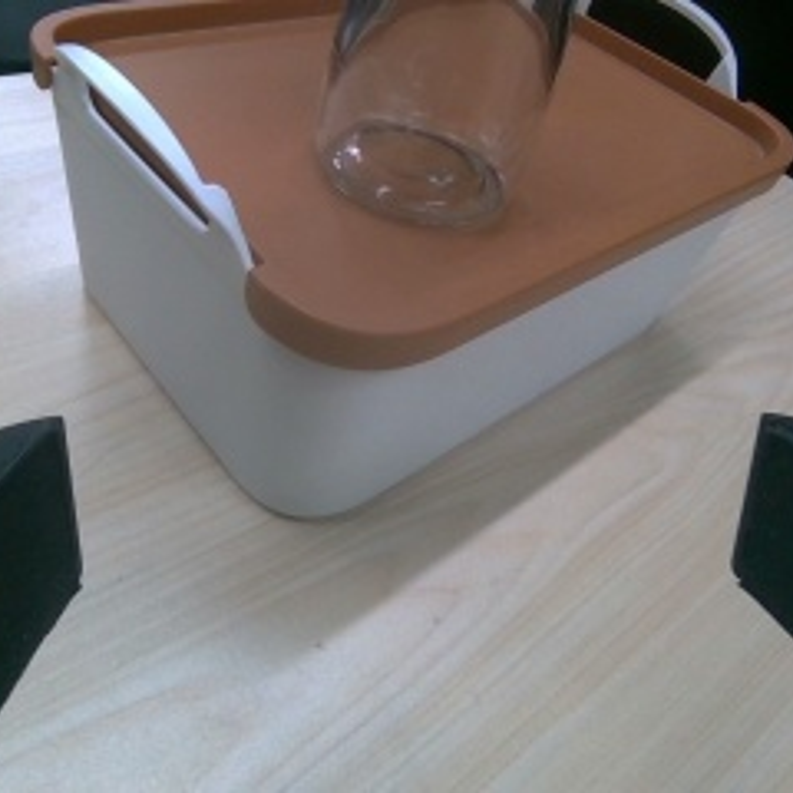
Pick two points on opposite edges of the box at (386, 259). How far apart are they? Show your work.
Physical size ≈ 25.2 cm
Endpoints: (80, 259), (698, 259)
Apparent size = 698 − 80 = 618 px
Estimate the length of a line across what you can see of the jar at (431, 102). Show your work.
Physical size ≈ 6.3 cm
Endpoints: (329, 84), (540, 121)
Apparent size = √((540 − 329)² + (121 − 84)²) = 214 px
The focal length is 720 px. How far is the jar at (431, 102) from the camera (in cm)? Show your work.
Depth = focal length × physical size ÷ apparent size = 720 × 6.3 ÷ 214 = 21.2 cm
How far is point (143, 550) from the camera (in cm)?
22.5
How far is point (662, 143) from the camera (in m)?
0.28
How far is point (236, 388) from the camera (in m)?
0.21
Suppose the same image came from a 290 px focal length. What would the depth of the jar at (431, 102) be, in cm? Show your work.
Depth = focal length × physical size ÷ apparent size = 290 × 6.3 ÷ 214 = 8.5 cm
